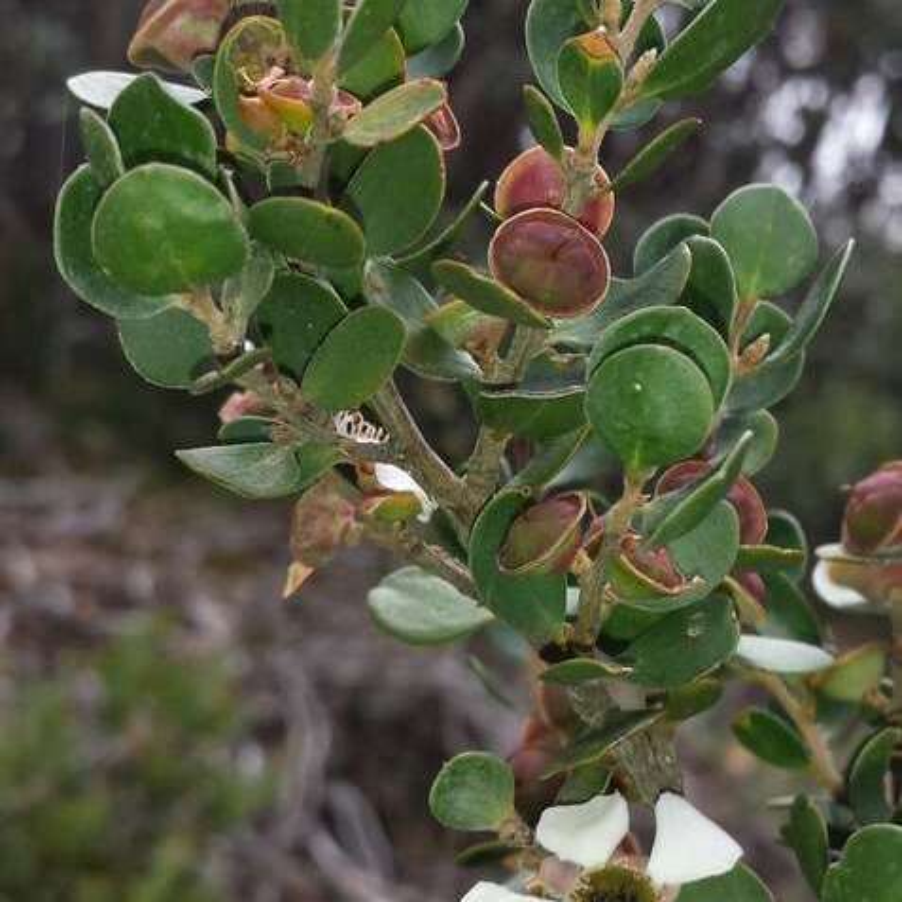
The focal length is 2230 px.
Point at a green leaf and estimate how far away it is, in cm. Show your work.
Location: (260, 468)
Endpoints: (176, 456), (329, 468)
Size in pixels = sqrt((329 - 176)^2 + (468 - 456)^2) = 153 px
Physical size ≈ 1.4 cm
Depth = focal length * physical size / size in pixels = 2230 * 1.4 / 153 = 20.4 cm
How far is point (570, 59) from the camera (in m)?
0.208
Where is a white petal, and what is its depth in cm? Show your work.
Location: (783, 655)
Endpoints: (738, 649), (834, 662)
Size in pixels = sqrt((834 - 738)^2 + (662 - 649)^2) = 97 px
Physical size ≈ 1.0 cm
Depth = focal length * physical size / size in pixels = 2230 * 1.0 / 97 = 23.0 cm
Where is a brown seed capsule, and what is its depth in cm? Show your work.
Location: (551, 263)
Endpoints: (498, 231), (604, 295)
Size in pixels = sqrt((604 - 498)^2 + (295 - 231)^2) = 124 px
Physical size ≈ 1.1 cm
Depth = focal length * physical size / size in pixels = 2230 * 1.1 / 124 = 19.8 cm
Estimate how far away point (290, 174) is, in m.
0.205
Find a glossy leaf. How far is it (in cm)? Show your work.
Location: (167, 231)
Endpoints: (95, 218), (248, 248)
Size in pixels = sqrt((248 - 95)^2 + (248 - 218)^2) = 156 px
Physical size ≈ 1.3 cm
Depth = focal length * physical size / size in pixels = 2230 * 1.3 / 156 = 18.6 cm
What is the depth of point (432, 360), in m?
0.215
